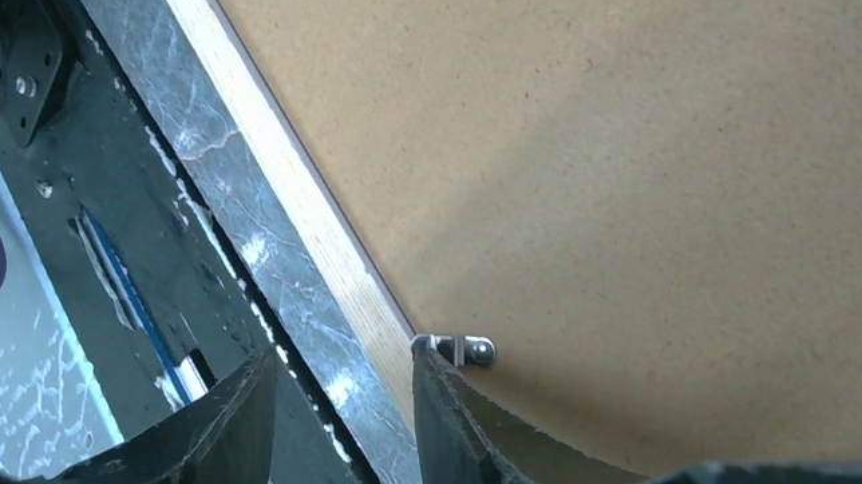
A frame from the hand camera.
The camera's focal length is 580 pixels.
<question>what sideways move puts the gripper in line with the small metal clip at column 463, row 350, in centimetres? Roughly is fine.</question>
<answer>3 centimetres right</answer>
